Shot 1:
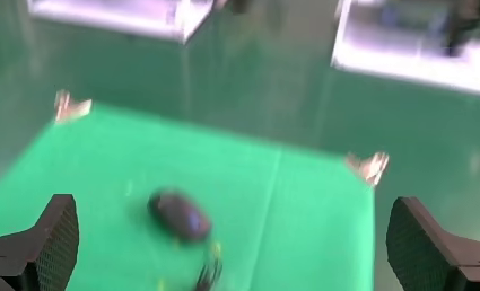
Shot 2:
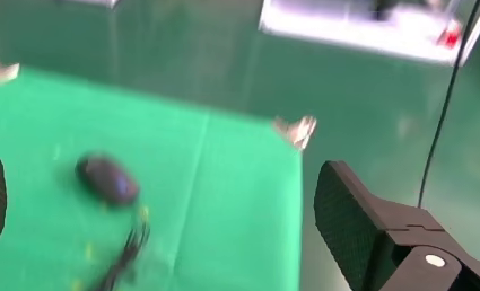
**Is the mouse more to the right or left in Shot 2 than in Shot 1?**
left

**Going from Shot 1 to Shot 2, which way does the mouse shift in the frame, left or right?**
left

